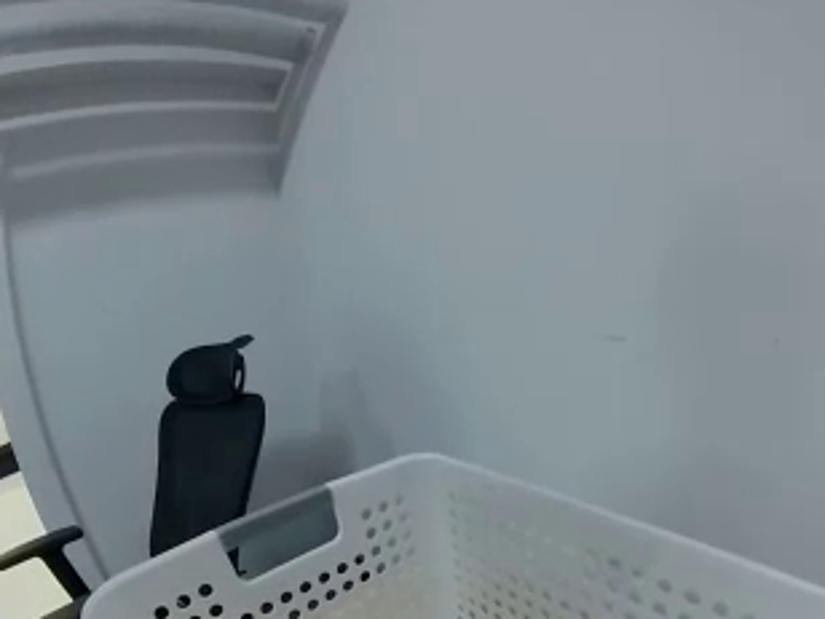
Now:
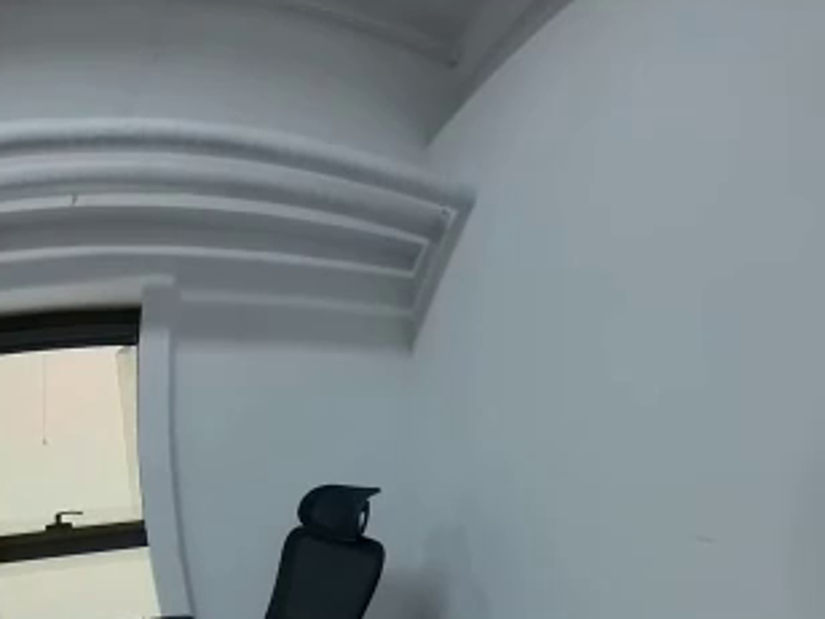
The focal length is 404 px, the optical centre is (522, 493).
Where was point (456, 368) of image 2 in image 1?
[330, 197]
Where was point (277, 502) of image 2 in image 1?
[145, 382]
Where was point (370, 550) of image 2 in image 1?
[250, 405]
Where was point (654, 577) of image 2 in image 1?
[564, 388]
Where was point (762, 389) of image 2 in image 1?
[675, 166]
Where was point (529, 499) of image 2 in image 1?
[421, 327]
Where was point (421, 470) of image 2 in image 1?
[299, 311]
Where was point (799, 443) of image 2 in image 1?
[718, 222]
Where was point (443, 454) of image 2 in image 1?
[324, 298]
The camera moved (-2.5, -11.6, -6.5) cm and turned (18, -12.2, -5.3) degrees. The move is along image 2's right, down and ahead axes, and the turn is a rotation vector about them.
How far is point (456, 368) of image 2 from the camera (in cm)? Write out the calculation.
Same point in image 1: (330, 197)
Lens distortion: too large to triangulate
Depth by eye ~ 132.2 cm
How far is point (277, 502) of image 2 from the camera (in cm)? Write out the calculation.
Same point in image 1: (145, 382)
Lens distortion: too large to triangulate
Depth by eye ~ 138.3 cm
